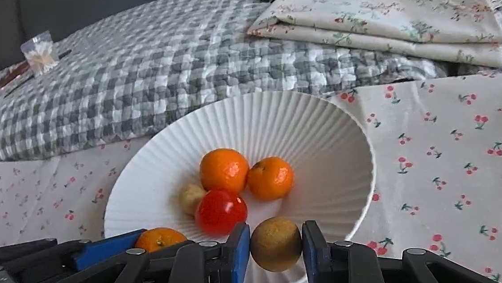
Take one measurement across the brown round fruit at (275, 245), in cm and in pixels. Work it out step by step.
True span ≈ 2.2 cm
Edge pixels: (275, 217), (275, 272)
Span in pixels = 272 − 217 = 55 px
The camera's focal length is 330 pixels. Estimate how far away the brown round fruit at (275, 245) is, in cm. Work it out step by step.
Depth = focal length × true span ÷ span in pixels = 330 × 2.2 ÷ 55 = 13.2 cm
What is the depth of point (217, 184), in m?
0.25
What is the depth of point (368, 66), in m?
0.33
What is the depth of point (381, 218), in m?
0.23
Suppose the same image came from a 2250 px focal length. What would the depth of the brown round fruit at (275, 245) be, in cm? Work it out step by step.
Depth = focal length × true span ÷ span in pixels = 2250 × 2.2 ÷ 55 = 90.0 cm
